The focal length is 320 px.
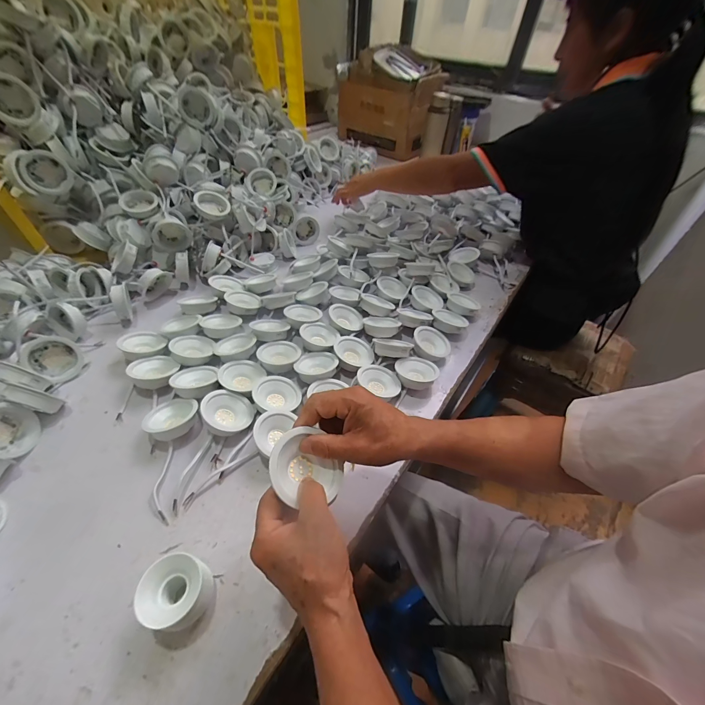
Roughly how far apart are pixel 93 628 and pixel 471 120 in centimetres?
170.7

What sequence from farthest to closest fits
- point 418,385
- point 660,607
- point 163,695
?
point 418,385 > point 163,695 > point 660,607

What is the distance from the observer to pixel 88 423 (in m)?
0.47

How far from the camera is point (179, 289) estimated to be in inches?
27.23

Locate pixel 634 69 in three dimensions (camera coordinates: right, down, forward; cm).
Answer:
(51.0, -51.3, 58.0)

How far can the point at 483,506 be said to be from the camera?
1.640 ft

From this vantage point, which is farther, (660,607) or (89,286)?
(89,286)

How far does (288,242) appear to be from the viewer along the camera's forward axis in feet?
2.56

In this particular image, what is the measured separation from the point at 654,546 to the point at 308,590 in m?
0.26

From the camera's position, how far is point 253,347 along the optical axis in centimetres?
55.0

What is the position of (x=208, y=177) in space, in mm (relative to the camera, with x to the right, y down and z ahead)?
(-332, -403, 737)

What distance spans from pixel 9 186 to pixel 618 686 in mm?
1037

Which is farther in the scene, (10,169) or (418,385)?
(10,169)

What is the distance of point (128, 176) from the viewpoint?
2.296 ft

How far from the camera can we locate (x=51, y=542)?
0.37 meters

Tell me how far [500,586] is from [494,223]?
886 millimetres

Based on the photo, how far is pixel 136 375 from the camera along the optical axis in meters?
0.48

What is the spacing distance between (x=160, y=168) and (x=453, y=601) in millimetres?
946

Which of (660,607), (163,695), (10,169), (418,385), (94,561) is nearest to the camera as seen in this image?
(660,607)

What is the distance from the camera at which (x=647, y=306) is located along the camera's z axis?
0.97 metres

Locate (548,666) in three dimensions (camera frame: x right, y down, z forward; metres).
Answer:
(0.152, 0.244, 0.249)

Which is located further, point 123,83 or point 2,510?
point 123,83

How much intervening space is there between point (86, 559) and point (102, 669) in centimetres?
10.7
